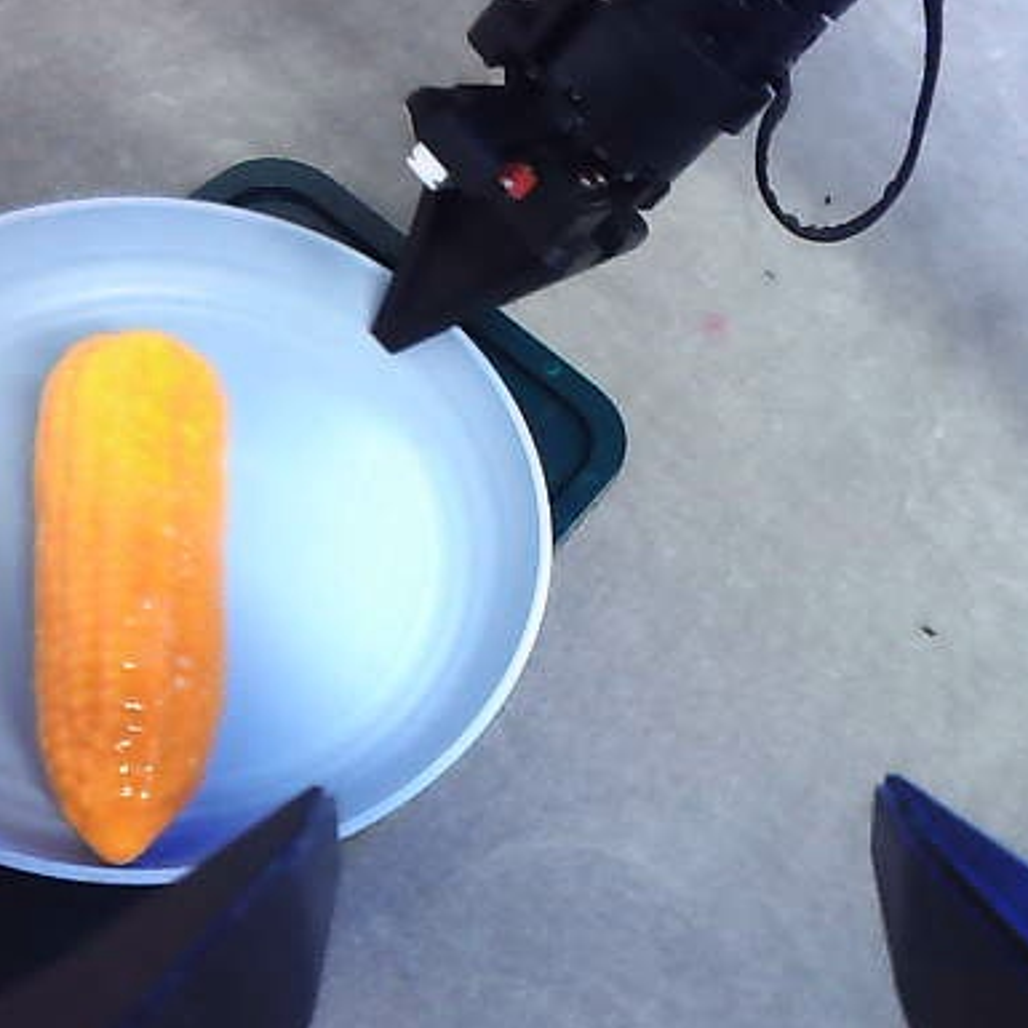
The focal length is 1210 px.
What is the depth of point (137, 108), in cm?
42.6
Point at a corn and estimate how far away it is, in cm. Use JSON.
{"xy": [129, 489], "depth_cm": 30.8}
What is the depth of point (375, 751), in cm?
32.9
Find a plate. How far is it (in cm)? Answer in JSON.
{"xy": [385, 591], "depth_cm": 35.9}
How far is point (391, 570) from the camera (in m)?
0.363
